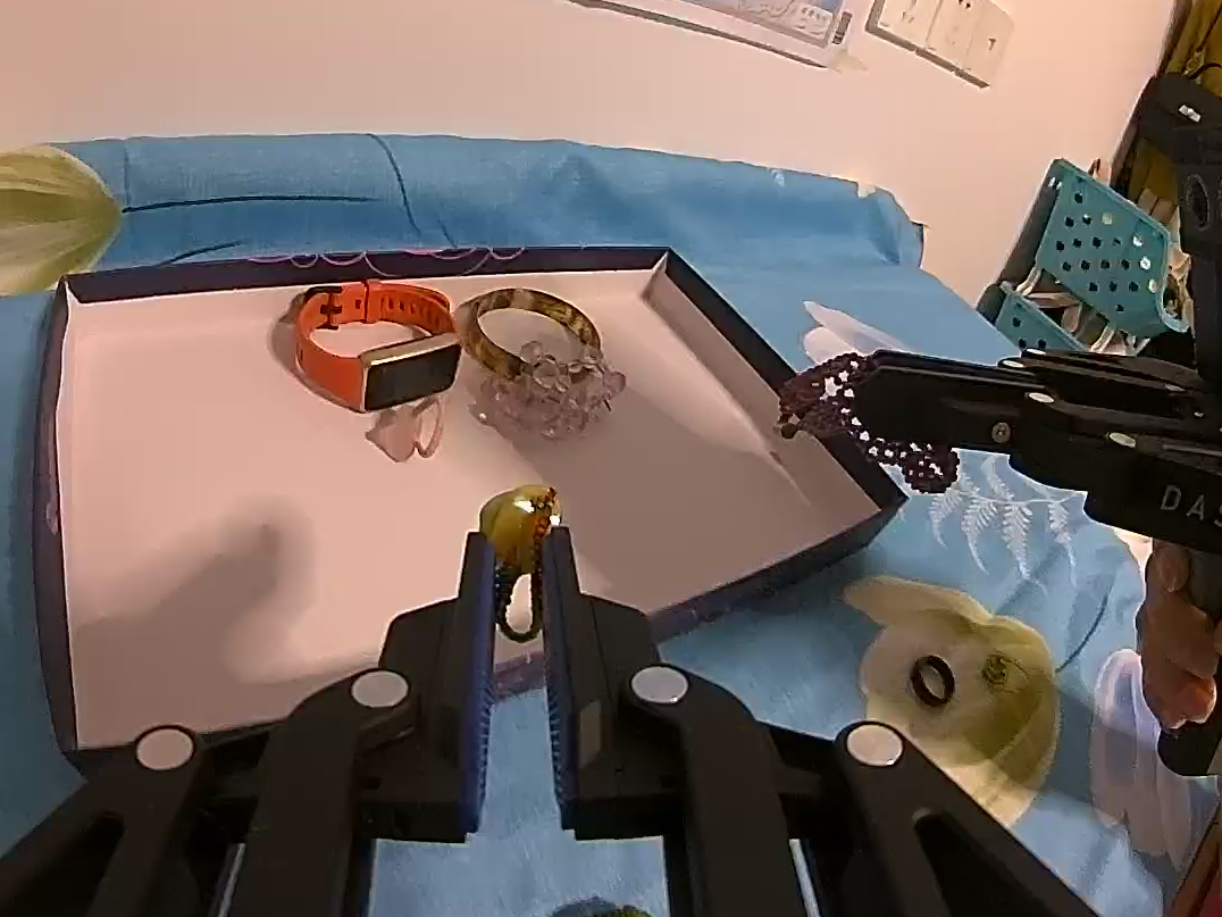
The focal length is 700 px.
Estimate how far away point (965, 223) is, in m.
0.724
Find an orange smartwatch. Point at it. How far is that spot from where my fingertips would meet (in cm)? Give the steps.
Where the fingertips would meet: at (509, 555), depth ~ 13.1 cm
Orange smartwatch: at (407, 372), depth ~ 25.4 cm
Ahead = object depth - fingertip depth = 25.4 - 13.1 = 12.3 cm
Right of the fingertips ~ -3.8 cm
Down from the fingertips ~ -3.5 cm
Distance = sqrt(ahead**2 + right**2 + down**2) = sqrt(12.3**2 + (-3.8)**2 + (-3.5)**2) = 13.3 cm
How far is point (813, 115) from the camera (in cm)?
49.4
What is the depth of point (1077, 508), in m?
0.324
